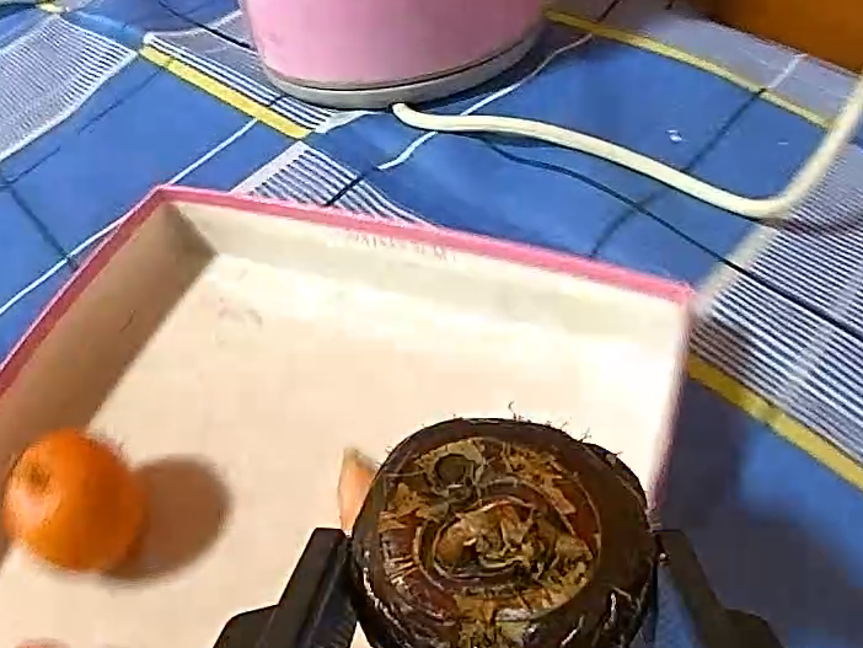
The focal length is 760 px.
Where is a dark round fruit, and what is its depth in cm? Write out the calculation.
Position in the image: (499, 569)
Endpoints: (360, 505), (638, 631)
Apparent span = √((638 − 360)² + (631 − 505)²) = 305 px
True span ≈ 4.5 cm
Depth = focal length × true span ÷ apparent span = 760 × 4.5 ÷ 305 = 11.2 cm
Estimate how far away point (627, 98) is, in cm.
31.7
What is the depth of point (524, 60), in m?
0.340
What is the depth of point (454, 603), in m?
0.100
